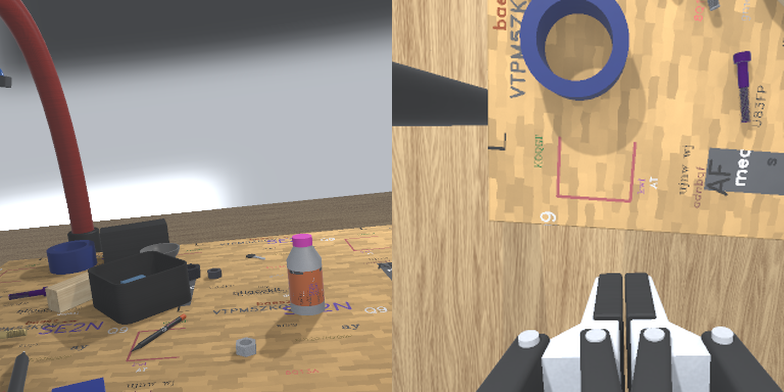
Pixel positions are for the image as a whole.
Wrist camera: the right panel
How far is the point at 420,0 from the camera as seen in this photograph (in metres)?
1.129

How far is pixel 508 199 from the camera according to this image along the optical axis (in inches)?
17.01

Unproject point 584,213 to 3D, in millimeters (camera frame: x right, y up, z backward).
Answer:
(-4, -21, -429)

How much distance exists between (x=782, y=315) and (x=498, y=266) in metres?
1.094

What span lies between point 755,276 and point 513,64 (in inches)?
46.80

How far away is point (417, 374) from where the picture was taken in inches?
55.47

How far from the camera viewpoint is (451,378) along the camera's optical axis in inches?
55.27

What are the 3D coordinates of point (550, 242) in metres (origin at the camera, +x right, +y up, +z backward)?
(-0.135, -0.168, -1.264)

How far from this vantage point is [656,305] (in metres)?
0.094

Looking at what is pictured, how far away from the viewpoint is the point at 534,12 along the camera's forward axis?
0.342m

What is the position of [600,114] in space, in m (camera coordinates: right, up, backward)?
(0.015, 0.095, -0.404)

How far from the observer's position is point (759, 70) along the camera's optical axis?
0.383m

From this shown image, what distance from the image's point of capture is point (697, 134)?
401mm

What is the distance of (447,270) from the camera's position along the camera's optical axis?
1.310m

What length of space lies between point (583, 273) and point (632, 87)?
97.9 cm
